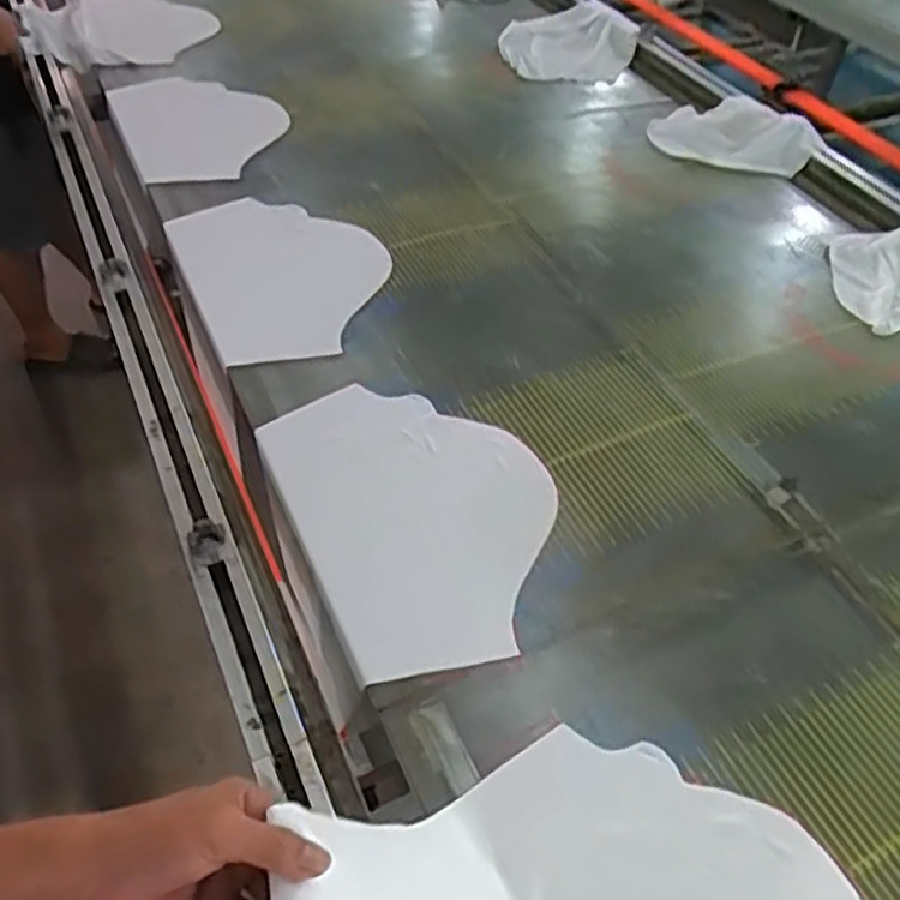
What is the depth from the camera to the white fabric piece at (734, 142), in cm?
167.9
